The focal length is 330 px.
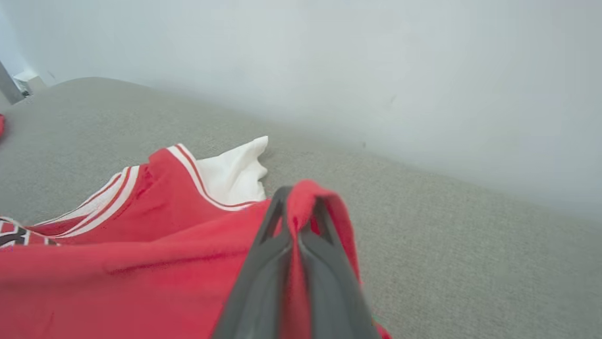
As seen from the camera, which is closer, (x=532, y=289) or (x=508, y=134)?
(x=532, y=289)

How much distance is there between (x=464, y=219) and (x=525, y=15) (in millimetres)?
237

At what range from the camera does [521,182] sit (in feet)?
1.494

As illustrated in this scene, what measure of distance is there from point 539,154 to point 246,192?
0.390m

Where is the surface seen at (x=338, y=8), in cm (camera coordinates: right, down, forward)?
(5.1, -21.8, 44.9)

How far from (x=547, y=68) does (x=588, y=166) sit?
0.477ft

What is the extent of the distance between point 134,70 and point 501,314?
830 millimetres

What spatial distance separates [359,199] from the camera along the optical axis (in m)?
0.342

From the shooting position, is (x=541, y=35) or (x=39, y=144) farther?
(x=39, y=144)

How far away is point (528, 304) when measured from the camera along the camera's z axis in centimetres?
24.5

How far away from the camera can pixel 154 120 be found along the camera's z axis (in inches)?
18.93

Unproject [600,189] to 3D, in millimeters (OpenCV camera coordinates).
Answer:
(396, 26, 404)

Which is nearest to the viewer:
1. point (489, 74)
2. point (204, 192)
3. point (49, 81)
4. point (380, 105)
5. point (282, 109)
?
point (204, 192)

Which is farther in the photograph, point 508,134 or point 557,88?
point 508,134

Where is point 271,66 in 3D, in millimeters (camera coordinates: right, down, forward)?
(-49, -175, 561)

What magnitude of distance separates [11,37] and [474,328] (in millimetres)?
1344

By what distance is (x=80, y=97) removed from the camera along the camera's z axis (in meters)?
0.561

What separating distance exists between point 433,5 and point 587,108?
219 millimetres

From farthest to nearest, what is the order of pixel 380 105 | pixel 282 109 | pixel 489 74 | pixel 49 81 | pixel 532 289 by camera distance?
1. pixel 49 81
2. pixel 282 109
3. pixel 380 105
4. pixel 489 74
5. pixel 532 289

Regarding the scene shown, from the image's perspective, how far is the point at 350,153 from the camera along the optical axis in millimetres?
412

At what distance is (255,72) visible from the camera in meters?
0.585

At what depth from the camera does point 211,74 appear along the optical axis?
644mm

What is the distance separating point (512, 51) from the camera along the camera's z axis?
0.374 meters
